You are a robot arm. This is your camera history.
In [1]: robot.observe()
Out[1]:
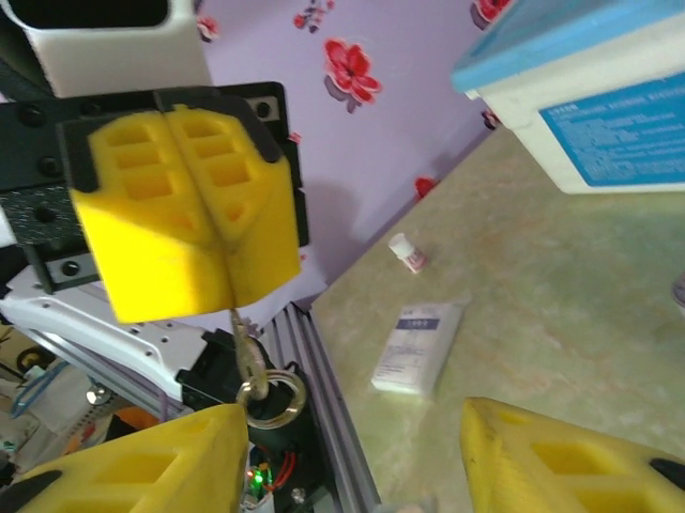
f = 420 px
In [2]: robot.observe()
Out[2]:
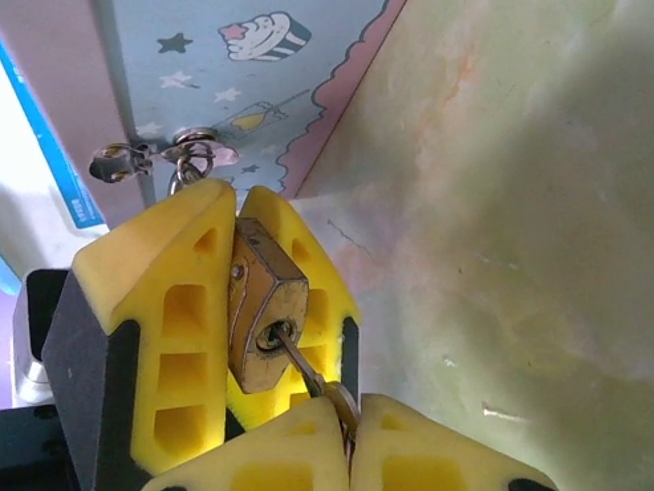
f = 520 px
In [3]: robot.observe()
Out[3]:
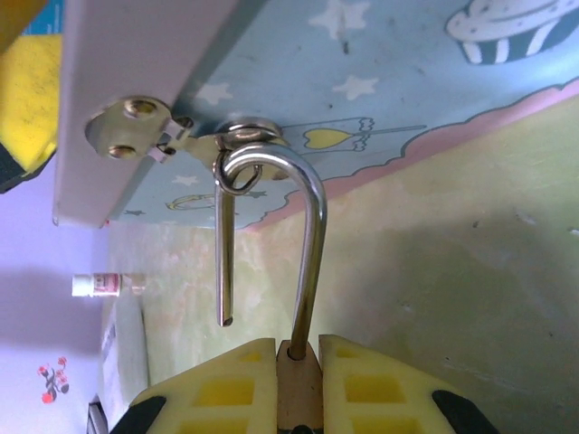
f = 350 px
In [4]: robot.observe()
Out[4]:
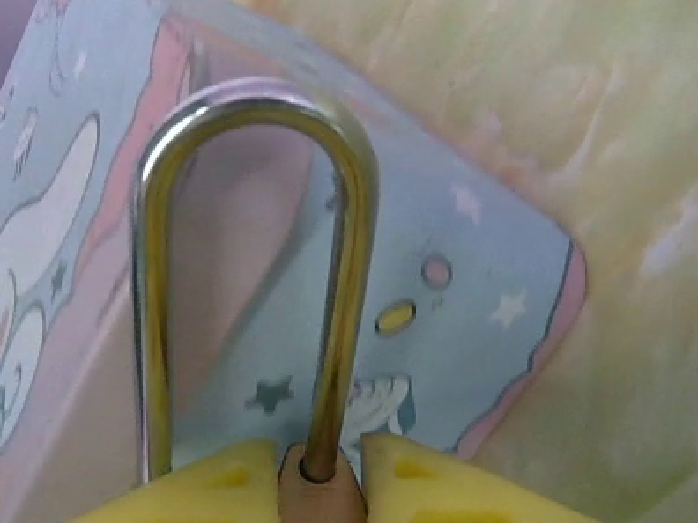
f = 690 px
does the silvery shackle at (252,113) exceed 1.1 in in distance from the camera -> yes
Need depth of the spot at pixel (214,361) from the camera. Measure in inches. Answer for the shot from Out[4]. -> 3.5 in
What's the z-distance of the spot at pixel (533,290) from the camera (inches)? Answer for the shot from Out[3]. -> 2.5 in
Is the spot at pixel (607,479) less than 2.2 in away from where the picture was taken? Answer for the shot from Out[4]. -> no
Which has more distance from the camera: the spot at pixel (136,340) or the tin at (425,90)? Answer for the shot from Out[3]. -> the spot at pixel (136,340)
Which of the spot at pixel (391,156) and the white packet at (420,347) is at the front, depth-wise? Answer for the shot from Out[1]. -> the white packet at (420,347)
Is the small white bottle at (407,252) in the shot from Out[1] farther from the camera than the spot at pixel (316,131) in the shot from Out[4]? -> yes
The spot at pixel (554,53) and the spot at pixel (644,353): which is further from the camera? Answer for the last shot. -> the spot at pixel (554,53)
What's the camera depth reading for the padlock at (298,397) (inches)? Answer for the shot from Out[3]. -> 3.0 in
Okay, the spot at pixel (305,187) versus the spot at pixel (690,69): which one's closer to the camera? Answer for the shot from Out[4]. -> the spot at pixel (305,187)
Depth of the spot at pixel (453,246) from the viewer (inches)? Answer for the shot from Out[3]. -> 3.1 in
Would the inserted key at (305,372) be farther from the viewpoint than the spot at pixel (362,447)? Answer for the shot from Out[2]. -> yes
